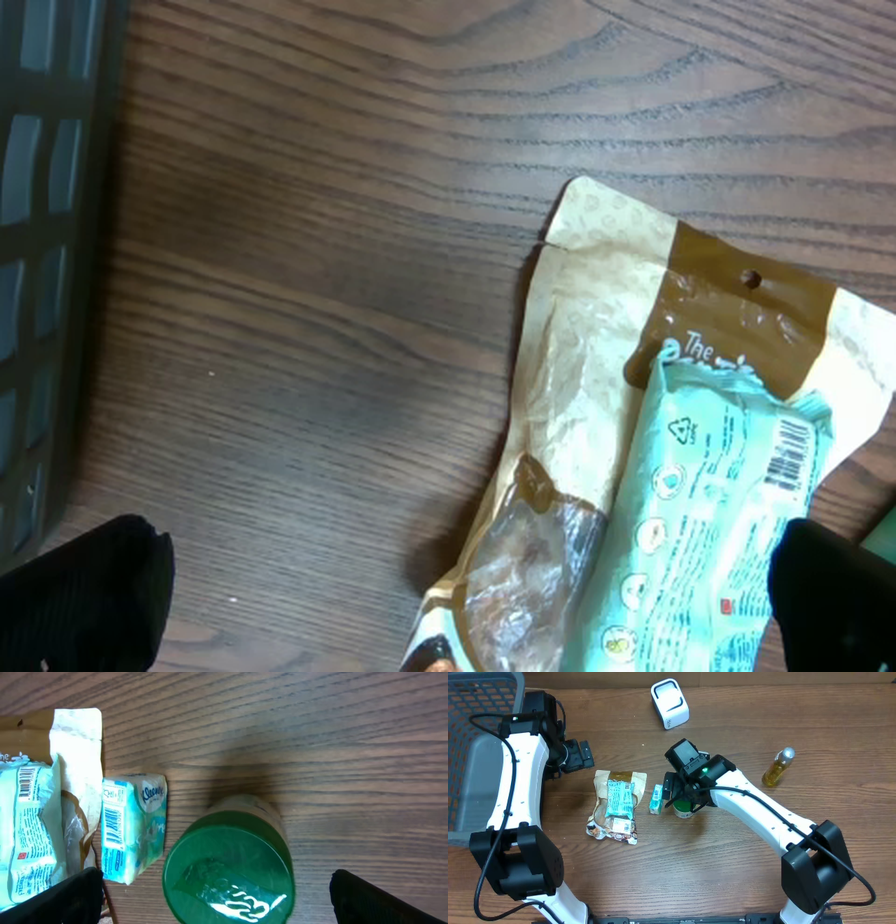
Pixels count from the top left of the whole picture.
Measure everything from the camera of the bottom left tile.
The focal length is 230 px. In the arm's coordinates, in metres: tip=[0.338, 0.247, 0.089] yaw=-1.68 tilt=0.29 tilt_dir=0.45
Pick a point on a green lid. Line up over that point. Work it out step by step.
Green lid: at (227, 868)
Going straight down, the gripper lands at: (225, 866)
Gap right in the picture ≈ 0.001 m
Gap up in the picture ≈ -0.001 m
Picture right, in the arm's axes = (cos(yaw), sin(yaw)) = (cos(-1.68), sin(-1.68)) = (-0.109, -0.994)
Picture up, in the arm's axes = (-sin(yaw), cos(yaw)) = (0.994, -0.109)
Move = gap right × picture right + gap up × picture up = 0.001 × (-0.109, -0.994) + (-0.001) × (0.994, -0.109) = (-0.001, -0.001) m
Goal = tip + move = (0.338, 0.247) + (-0.001, -0.001) = (0.337, 0.246) m
Length of the move = √((-0.001)² + (-0.001)²) = 0.001 m
Already lined up (within 0.02 m)? 0.001 < 0.02, so yes
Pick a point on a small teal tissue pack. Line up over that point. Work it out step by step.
Small teal tissue pack: at (133, 826)
Going straight down, the gripper lands at: (225, 866)
Gap right in the picture ≈ -0.067 m
Gap up in the picture ≈ 0.005 m
Picture right, in the arm's axes = (cos(yaw), sin(yaw)) = (cos(-1.68), sin(-1.68)) = (-0.109, -0.994)
Picture up, in the arm's axes = (-sin(yaw), cos(yaw)) = (0.994, -0.109)
Move = gap right × picture right + gap up × picture up = -0.067 × (-0.109, -0.994) + 0.005 × (0.994, -0.109) = (0.012, 0.066) m
Goal = tip + move = (0.338, 0.247) + (0.012, 0.066) = (0.350, 0.313) m
Length of the move = √(0.012² + 0.066²) = 0.067 m
Already lined up (within 0.02 m)? 0.067 ≥ 0.02, so no
